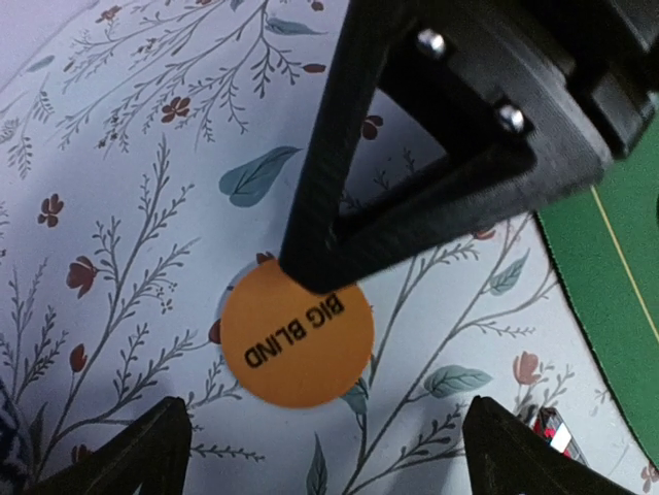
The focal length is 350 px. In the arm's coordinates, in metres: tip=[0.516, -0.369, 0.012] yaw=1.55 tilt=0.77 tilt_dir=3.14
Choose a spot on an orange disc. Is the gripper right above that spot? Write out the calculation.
Orange disc: pixel (296, 345)
Where the gripper would land: (328, 416)
Offset right in the picture ~ -0.009 m
Offset up in the picture ~ 0.022 m
Picture right, in the arm's axes = (cos(yaw), sin(yaw)) = (cos(1.55), sin(1.55)) = (0.021, 1.000)
Picture up, in the arm's axes = (-sin(yaw), cos(yaw)) = (-1.000, 0.021)
Move = offset right * picture right + offset up * picture up = -0.009 * (0.021, 1.000) + 0.022 * (-1.000, 0.021) = (-0.022, -0.009) m
New position = tip + move = (0.516, -0.369) + (-0.022, -0.009) = (0.494, -0.378) m
Length of the move = sqrt((-0.022)**2 + (-0.009)**2) = 0.024 m
Lined up (within 0.02 m)? 0.024 >= 0.02, so no
